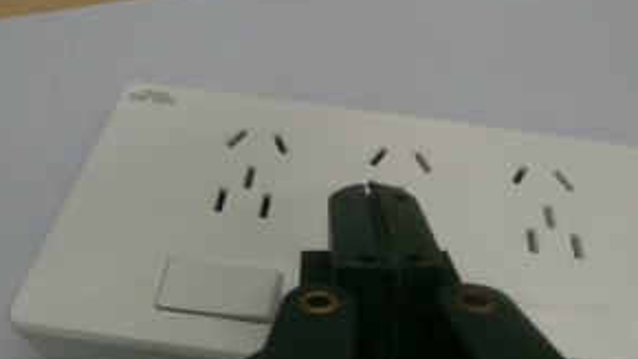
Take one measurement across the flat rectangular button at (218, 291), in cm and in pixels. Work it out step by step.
Real size ≈ 1.3 cm
Edges: (216, 315), (222, 265)
Size in pixels = sqrt((222 - 216)^2 + (315 - 265)^2) = 50 px
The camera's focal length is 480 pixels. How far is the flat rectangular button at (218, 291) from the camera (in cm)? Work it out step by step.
Distance from the camera = focal length * real size / size in pixels = 480 * 1.3 / 50 = 12.5 cm
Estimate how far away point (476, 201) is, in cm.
14.0
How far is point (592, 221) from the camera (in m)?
0.139
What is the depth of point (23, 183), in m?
0.163
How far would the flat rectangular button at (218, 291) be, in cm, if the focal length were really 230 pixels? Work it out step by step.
Distance from the camera = focal length * real size / size in pixels = 230 * 1.3 / 50 = 6.0 cm
